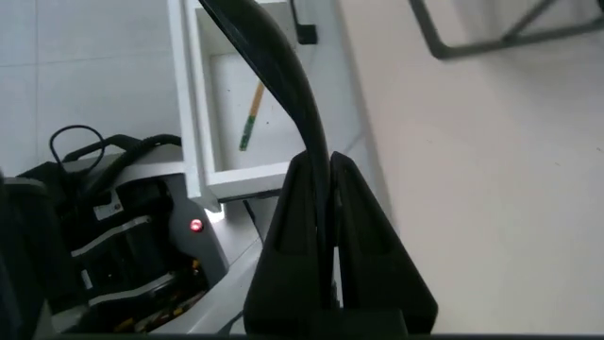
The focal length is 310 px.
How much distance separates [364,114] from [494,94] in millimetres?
92

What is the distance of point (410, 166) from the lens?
188 mm

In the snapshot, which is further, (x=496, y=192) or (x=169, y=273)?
(x=169, y=273)

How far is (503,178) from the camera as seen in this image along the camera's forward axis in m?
0.194

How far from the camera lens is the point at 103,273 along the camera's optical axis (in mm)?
654

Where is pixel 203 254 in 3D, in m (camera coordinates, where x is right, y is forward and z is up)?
(-0.212, 0.680, -0.189)

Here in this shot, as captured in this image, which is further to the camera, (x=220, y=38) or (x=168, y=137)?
(x=168, y=137)

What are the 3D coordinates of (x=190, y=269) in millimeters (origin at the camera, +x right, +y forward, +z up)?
(-258, 726, -238)

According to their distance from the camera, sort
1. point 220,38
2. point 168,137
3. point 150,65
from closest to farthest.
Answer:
point 220,38, point 168,137, point 150,65

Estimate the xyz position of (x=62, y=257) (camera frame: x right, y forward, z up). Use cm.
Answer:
(-26.4, 34.0, -9.8)

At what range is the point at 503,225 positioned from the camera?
0.617 ft

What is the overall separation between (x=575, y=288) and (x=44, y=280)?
44.9cm

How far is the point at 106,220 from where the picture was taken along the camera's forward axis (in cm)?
70.6

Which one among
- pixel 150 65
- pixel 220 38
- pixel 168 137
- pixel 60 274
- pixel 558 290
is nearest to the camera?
pixel 558 290

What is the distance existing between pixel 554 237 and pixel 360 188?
17.0 cm

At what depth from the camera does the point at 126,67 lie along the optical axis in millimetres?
984

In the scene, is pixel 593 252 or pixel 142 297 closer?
pixel 593 252

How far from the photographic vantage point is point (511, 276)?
0.598 ft

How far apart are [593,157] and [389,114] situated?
0.147 meters

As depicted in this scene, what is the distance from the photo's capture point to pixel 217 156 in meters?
0.506

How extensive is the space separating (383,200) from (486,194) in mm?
67

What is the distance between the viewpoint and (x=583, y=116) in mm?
212

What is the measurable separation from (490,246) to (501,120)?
0.084 meters
